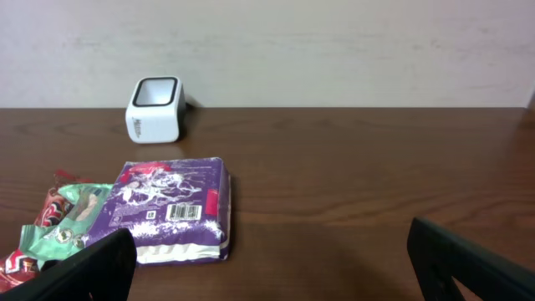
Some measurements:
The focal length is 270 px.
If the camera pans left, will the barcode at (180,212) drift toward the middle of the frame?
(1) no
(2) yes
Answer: 2
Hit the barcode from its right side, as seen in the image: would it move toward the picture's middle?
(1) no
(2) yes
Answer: 1
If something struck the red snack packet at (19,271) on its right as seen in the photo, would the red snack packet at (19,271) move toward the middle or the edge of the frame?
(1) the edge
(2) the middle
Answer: 1
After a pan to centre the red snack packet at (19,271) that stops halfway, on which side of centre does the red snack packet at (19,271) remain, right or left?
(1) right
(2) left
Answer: 2
